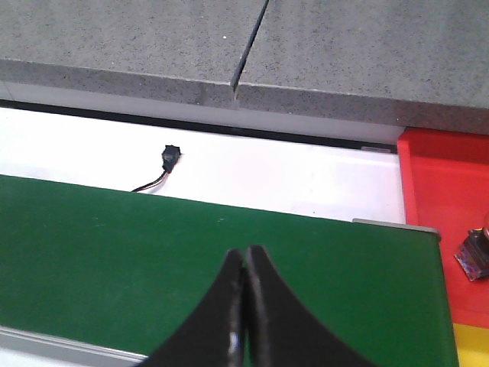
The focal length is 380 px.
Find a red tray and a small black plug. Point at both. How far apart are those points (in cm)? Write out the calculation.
Red tray: pixel (444, 164), depth ≈ 49.6 cm
Small black plug: pixel (170, 154), depth ≈ 50.7 cm
Offset across the image ≈ 36.1 cm
Depth offset = 50.7 − 49.6 = 1.1 cm
Distance = √(offset across the image² + depth offset²) = √(36.1² + 1.1²) = 36.1 cm
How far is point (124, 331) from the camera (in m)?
0.30
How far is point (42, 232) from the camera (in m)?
0.36
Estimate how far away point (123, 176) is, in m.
0.50
